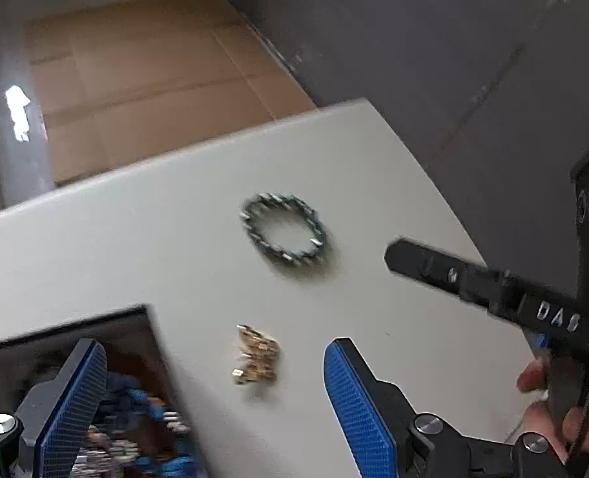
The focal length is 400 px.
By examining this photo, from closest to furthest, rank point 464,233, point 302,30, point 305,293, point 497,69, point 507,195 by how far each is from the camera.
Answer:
point 305,293, point 464,233, point 497,69, point 507,195, point 302,30

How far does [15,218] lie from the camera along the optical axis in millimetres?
245

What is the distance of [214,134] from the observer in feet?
2.930

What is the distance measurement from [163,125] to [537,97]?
0.784 meters

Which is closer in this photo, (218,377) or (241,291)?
(218,377)

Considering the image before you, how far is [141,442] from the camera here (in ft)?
0.628

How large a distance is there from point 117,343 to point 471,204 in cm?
70.9

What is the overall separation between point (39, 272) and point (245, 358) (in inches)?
6.20

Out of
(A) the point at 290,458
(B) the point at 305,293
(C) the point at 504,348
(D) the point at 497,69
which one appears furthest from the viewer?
(D) the point at 497,69

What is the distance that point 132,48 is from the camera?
37.72 inches

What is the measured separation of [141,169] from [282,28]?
2.983 ft

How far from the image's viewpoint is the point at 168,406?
20.1cm

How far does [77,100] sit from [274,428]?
2.982 feet

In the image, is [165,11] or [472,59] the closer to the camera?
[472,59]

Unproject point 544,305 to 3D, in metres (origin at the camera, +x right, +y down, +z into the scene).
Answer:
(0.101, 0.025, 0.133)

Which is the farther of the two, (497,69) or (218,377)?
(497,69)

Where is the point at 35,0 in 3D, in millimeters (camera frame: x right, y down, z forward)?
(-833, -836, 958)

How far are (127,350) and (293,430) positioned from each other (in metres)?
0.123

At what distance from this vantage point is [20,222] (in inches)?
9.65

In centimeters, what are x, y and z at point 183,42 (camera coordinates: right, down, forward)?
(-30.1, -57.6, 102.3)

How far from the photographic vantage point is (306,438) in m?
0.248

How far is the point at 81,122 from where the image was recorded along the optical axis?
2.634ft

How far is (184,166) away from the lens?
312mm
